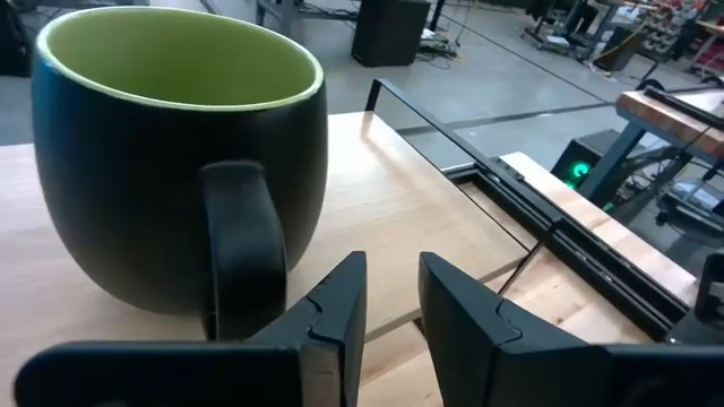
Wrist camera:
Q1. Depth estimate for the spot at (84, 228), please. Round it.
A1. approx. 12 cm

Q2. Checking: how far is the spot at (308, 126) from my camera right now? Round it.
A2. approx. 12 cm

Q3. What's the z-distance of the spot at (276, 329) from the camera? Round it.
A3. approx. 6 cm

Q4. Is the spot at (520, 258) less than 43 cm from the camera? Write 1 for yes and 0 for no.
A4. 1

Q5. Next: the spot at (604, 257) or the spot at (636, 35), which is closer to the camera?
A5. the spot at (604, 257)

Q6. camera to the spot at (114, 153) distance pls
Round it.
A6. approx. 10 cm

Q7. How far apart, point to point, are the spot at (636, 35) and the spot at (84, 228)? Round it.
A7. approx. 515 cm

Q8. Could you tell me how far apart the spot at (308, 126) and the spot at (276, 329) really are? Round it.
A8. approx. 7 cm

